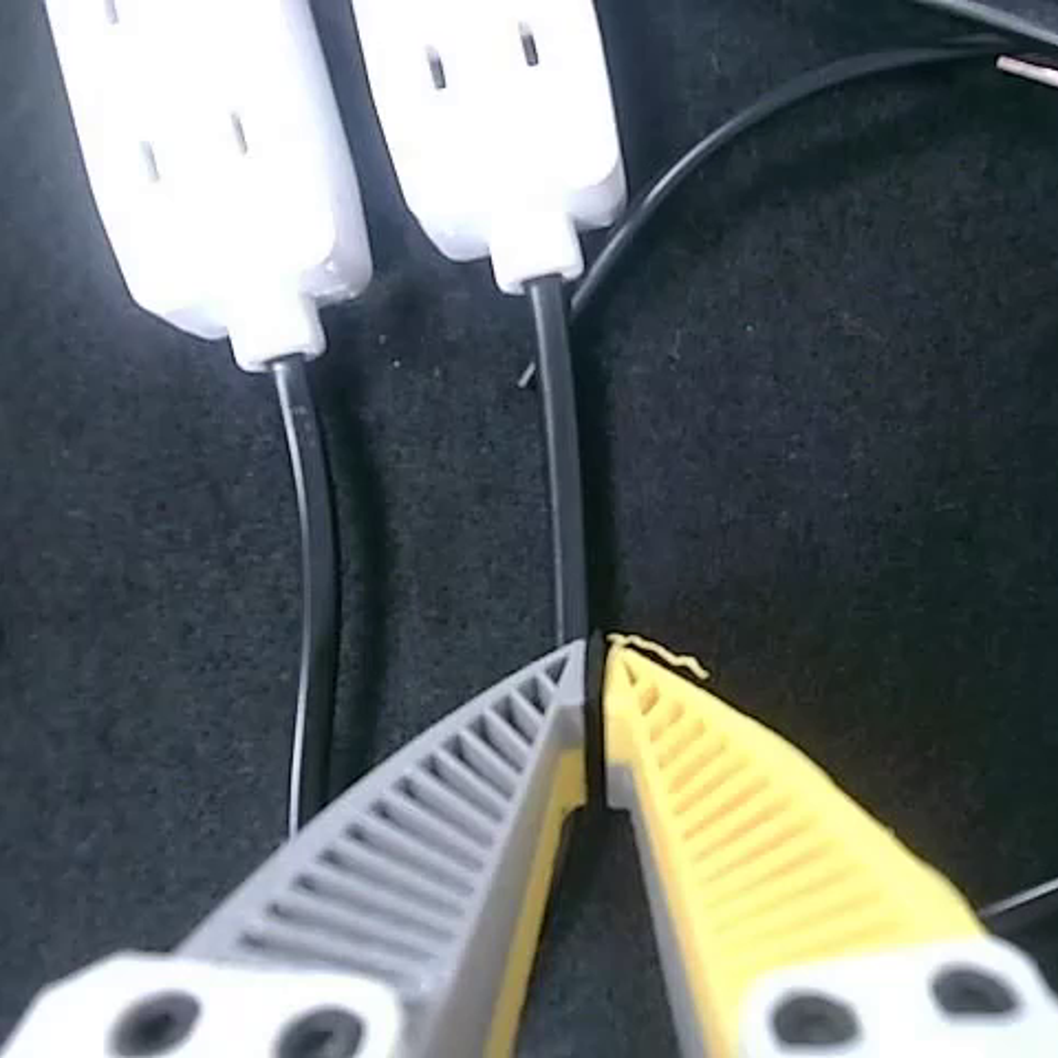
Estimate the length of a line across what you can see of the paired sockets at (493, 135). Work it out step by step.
Actual span ≈ 2.9 cm
Edge pixels: (390, 156), (614, 111)
Apparent span = √((614 - 390)² + (156 - 111)²) = 228 px
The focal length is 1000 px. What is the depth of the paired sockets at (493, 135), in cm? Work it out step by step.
Distance = focal length × actual span / apparent span = 1000 × 2.9 / 228 = 12.7 cm
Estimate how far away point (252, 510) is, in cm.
14.1
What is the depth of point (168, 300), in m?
0.13
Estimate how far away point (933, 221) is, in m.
0.14
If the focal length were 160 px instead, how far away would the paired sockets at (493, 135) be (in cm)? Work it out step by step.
Distance = focal length × actual span / apparent span = 160 × 2.9 / 228 = 2.0 cm
